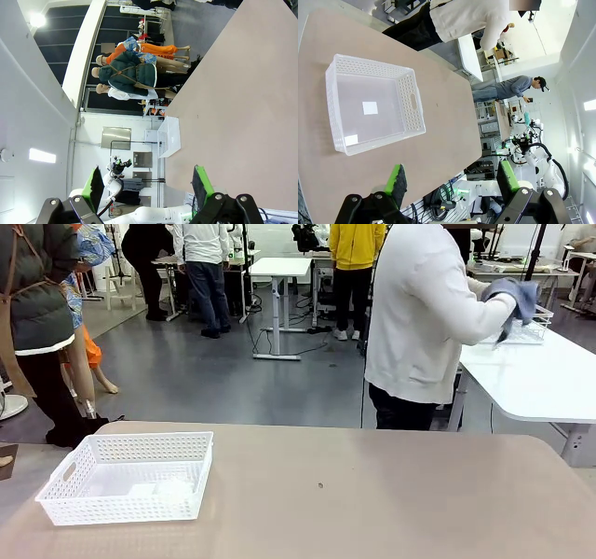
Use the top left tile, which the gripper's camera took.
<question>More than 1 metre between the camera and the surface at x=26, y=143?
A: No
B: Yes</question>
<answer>B</answer>
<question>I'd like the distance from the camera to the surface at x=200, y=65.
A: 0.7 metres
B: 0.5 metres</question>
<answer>A</answer>
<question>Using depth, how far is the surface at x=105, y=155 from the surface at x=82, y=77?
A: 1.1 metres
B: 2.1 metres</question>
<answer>B</answer>
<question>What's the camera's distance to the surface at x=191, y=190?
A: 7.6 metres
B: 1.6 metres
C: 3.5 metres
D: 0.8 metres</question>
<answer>D</answer>
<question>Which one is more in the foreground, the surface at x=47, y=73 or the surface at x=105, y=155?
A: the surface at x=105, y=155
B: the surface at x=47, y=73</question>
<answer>B</answer>
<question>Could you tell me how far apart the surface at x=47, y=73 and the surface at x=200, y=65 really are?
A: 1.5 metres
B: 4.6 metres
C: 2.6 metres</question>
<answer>C</answer>
